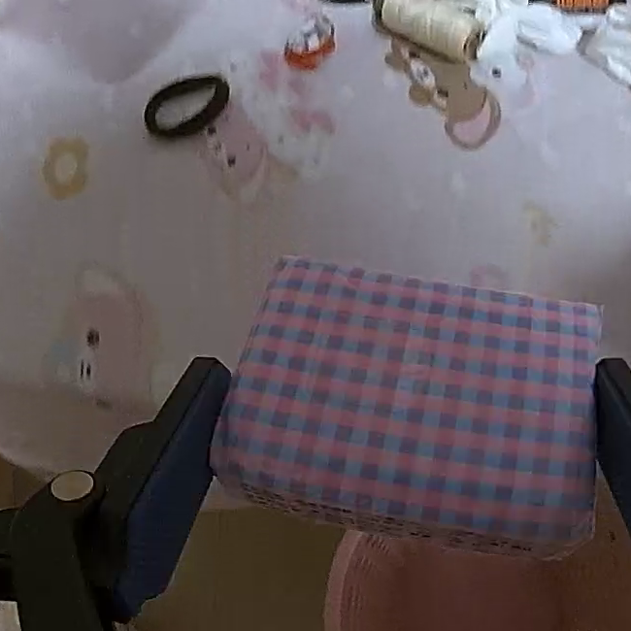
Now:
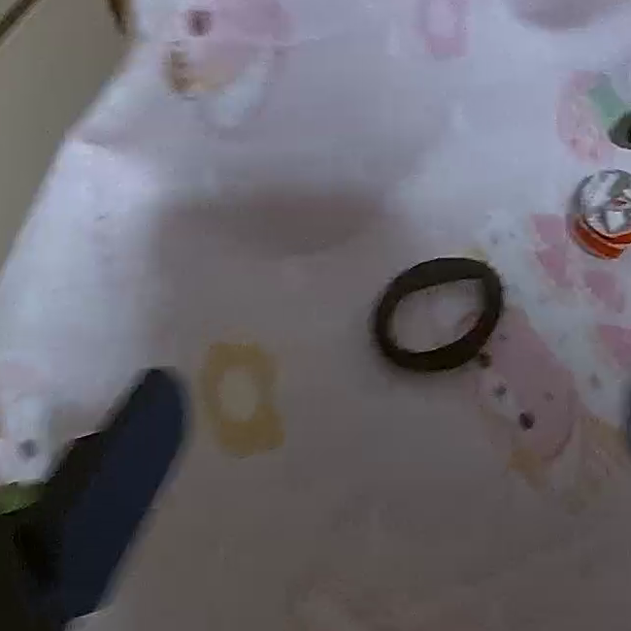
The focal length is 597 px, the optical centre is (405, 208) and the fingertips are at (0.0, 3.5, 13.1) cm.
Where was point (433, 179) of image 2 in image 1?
[195, 32]
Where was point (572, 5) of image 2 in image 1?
out of view
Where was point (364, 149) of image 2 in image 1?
[147, 15]
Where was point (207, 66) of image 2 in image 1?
out of view
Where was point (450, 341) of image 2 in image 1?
[189, 119]
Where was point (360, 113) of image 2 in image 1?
out of view
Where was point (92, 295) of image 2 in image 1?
out of view
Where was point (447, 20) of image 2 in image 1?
out of view
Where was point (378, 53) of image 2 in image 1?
out of view
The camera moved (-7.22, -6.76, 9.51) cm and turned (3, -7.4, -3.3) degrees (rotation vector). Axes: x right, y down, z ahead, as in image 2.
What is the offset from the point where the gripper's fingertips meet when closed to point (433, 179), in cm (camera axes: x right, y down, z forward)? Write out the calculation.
Match in image 1: (195, 32)
Lens distortion: too large to triangulate
Depth by eye ≈ 19.1 cm
Right of the camera = (x − centre x) × depth / focal length = (433 − 405) × 19.1 / 597 = 0.9 cm
Down from the camera = (y − centre y) × depth / focal length = (179 − 208) × 19.1 / 597 = -0.9 cm
Offset = (right, down, depth) − fingertips = (0.9, -0.9, 19.1) − (0.0, 3.5, 13.1) = (0.9, -4.4, 6.0) cm
Would the fingertips close on that exact spot? no
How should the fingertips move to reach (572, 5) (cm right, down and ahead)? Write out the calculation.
Match in image 1: out of view, so can't triangulate
Depth by eye ≈ 17.9 cm
Right of the camera ≈ 5.4 cm
Down from the camera ≈ -6.6 cm
Offset = (right, down, depth) − fingertips = (5.4, -6.6, 17.9) − (0.0, 3.5, 13.1) = (5.4, -10.1, 4.8) cm
Would the fingertips close on that exact spot? no
